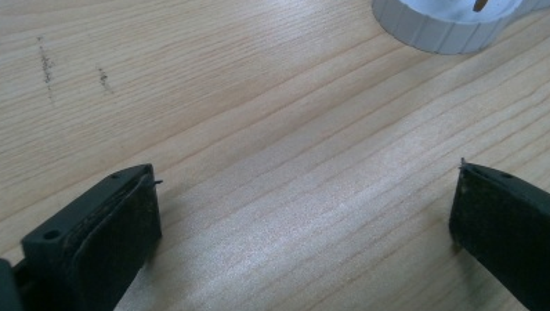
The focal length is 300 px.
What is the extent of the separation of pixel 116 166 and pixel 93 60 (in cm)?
5.5

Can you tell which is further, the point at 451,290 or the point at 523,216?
the point at 451,290

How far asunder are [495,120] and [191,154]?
115 millimetres

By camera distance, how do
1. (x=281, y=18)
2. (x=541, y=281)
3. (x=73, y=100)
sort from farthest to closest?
(x=281, y=18)
(x=73, y=100)
(x=541, y=281)

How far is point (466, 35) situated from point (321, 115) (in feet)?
0.226

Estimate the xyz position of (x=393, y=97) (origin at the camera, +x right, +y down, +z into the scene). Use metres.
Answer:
(0.047, -0.023, 0.119)

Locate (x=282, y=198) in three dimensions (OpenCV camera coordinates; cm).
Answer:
(0.2, 1.4, 10.0)

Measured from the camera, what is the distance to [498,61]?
127 mm

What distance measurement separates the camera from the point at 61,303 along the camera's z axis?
5.3 cm

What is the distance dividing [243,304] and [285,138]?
5.6 centimetres

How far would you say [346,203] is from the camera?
99mm

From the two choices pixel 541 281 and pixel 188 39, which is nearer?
pixel 541 281

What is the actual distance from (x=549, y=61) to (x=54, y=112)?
0.204 metres

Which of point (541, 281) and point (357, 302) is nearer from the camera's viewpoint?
point (541, 281)

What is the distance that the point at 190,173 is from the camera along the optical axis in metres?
0.104

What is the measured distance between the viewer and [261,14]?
0.462 ft

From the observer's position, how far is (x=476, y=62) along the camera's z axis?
0.417 ft

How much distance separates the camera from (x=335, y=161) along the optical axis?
10.6cm

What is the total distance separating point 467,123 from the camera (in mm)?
113

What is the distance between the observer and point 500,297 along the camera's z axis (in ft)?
0.282

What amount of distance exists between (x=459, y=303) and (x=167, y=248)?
3.45 inches

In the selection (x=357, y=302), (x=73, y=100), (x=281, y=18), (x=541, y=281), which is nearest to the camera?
(x=541, y=281)

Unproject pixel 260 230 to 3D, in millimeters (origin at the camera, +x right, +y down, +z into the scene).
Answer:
(-5, 24, 95)
